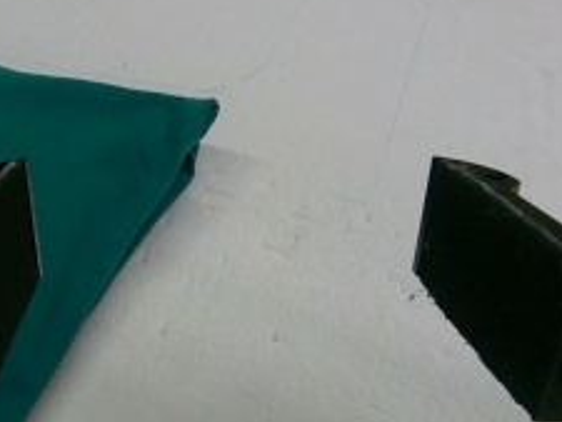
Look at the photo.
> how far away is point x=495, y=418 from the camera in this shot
16.9cm
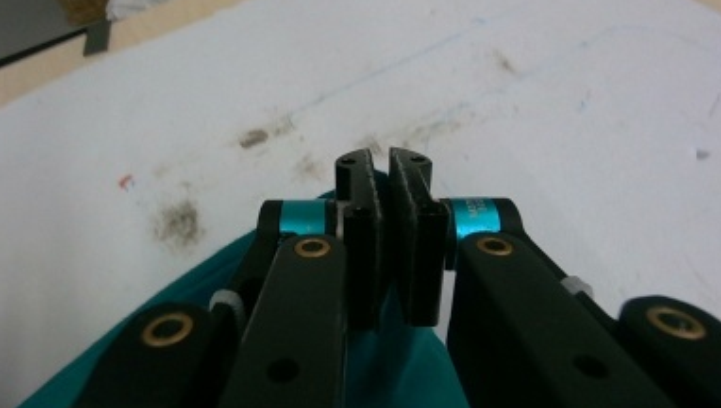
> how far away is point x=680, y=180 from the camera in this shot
19.8cm
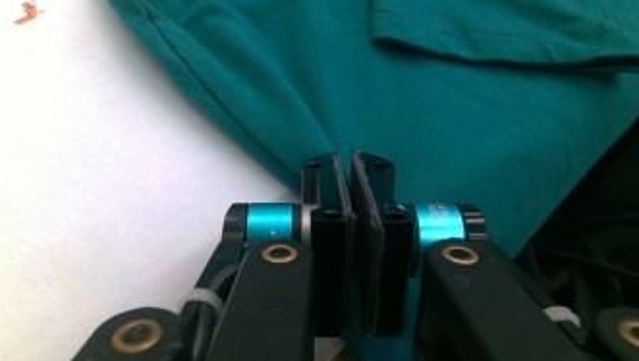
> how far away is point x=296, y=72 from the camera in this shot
13.1cm
